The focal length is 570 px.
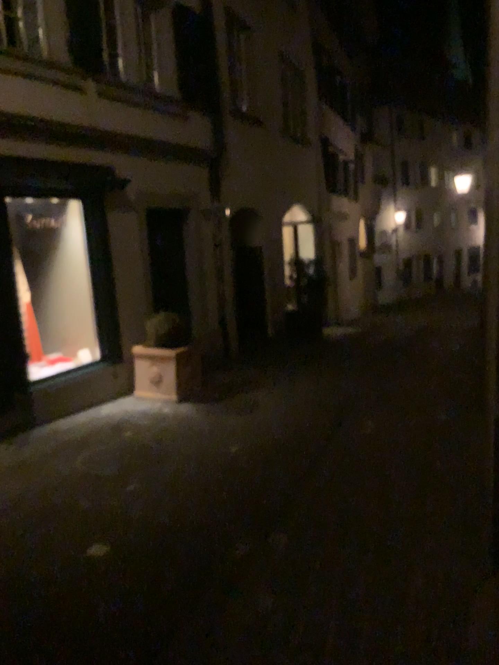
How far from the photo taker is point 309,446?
4281 mm

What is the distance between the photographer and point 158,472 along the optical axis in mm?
3852

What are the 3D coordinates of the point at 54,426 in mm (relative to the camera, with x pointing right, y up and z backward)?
(-1704, -887, -4977)

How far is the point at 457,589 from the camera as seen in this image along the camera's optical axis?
7.79 ft

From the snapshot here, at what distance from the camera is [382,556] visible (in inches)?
105

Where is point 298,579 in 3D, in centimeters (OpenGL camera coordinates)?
(23, -115, -256)

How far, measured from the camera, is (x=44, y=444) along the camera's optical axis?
4508mm

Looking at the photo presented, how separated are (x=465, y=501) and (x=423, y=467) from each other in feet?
1.75

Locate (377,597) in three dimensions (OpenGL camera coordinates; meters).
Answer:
(0.54, -1.14, -2.36)

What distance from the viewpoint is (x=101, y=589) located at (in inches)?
100

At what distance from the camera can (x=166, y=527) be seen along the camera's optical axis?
10.1 ft

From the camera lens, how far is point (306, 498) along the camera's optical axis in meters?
3.38

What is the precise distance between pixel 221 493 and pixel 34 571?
3.85 ft

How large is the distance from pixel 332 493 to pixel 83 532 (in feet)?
4.76

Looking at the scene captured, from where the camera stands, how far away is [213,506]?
3318 mm
